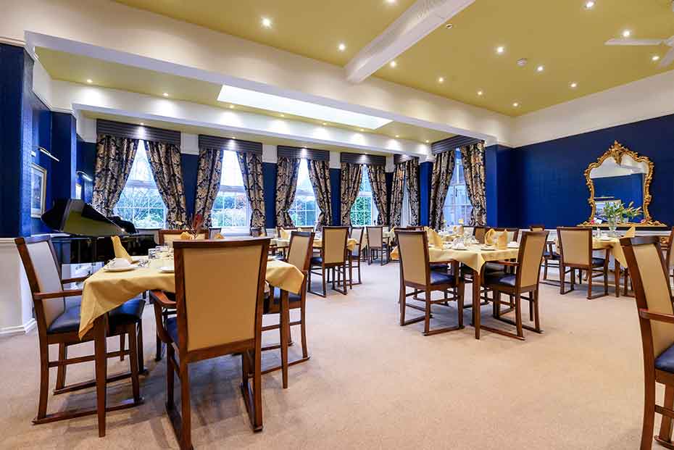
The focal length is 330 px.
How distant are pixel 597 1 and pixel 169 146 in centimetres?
817

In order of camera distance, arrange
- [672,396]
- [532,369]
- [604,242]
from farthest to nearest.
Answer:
[604,242] → [532,369] → [672,396]

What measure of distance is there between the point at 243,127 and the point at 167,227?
9.88 ft

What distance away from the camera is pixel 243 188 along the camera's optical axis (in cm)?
895

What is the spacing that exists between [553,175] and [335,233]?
5.81 m

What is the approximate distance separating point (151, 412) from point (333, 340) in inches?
61.4

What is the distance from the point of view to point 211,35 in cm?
438

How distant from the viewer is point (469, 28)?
14.5ft

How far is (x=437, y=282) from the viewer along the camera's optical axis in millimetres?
3172

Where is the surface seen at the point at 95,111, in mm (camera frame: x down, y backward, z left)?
(-2147, -6156, 4560)

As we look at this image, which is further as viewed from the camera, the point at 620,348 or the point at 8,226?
the point at 8,226

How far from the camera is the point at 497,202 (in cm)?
794

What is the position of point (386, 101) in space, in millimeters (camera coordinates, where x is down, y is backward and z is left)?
(-2286, -6020, -916)

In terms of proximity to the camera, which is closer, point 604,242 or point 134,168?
point 604,242

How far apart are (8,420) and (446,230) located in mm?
7846

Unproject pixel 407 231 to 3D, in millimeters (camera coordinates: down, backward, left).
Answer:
(65, -3246, -703)

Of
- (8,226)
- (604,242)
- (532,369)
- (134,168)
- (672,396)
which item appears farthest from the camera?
(134,168)

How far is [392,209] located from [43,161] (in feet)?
28.7

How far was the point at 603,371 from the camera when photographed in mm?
2369

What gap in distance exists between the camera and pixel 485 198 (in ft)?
27.2

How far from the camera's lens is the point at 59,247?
3320mm

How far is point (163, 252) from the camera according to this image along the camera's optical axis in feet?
9.64

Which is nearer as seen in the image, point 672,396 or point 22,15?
point 672,396
